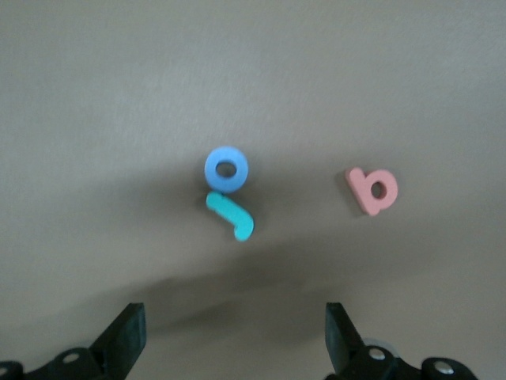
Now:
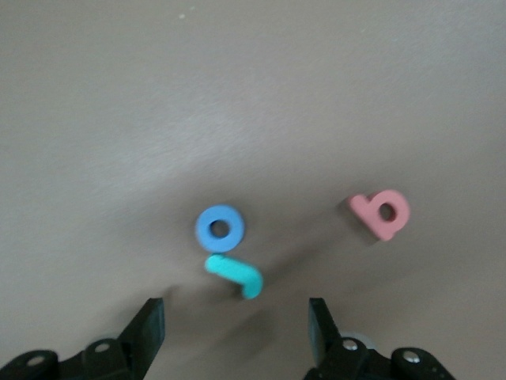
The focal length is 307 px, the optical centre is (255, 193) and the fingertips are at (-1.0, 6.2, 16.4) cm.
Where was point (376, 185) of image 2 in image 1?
[374, 164]
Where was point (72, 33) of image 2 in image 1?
out of view
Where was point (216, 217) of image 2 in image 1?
[225, 157]
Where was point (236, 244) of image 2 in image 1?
[237, 188]
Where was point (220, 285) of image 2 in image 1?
[214, 223]
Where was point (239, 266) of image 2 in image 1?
[235, 207]
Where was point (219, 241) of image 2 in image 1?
[223, 181]
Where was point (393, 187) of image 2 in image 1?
[388, 168]
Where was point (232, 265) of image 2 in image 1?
[229, 205]
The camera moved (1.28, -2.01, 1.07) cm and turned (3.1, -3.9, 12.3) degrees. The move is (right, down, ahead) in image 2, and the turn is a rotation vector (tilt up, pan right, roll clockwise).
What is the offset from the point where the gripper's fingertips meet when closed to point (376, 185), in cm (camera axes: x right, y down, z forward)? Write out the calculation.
Same point in image 1: (374, 164)
Lens distortion: small
Corrected for the turn = (374, 164) rotated by (-3.1, 3.9, -12.3) degrees = (390, 153)
Parallax in y = 153 - 185 = -32 px
Pixels from centre = 153 - 193 = -40 px
Depth = (focal length * move down - pixels from centre * move ahead) / parallax = (307 * (-2.01) - (-40) * 1.07) / (-32) = (-617.07 - (-42.8)) / (-32) = -574.27 / (-32) = 17.9 cm
Right of the camera = (x - centre x) * depth / focal length = (376 - 255) * 17.9 / 307 = 7.1 cm
Down from the camera = (y - centre y) * depth / focal length = (185 - 193) * 17.9 / 307 = -0.5 cm
Offset = (right, down, depth) - fingertips = (7.1, -0.5, 17.9) - (-1.0, 6.2, 16.4) = (8.1, -6.7, 1.5) cm
Is that point where the fingertips would close? no
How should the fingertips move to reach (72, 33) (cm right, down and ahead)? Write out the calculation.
Same point in image 1: out of view, so can't triangulate
Estimated depth: about 15.7 cm
Right of the camera: about -9.5 cm
Down from the camera: about -8.3 cm
Offset = (right, down, depth) - fingertips = (-9.5, -8.3, 15.7) - (-1.0, 6.2, 16.4) = (-8.5, -14.5, -0.7) cm
Is that point where the fingertips would close? no
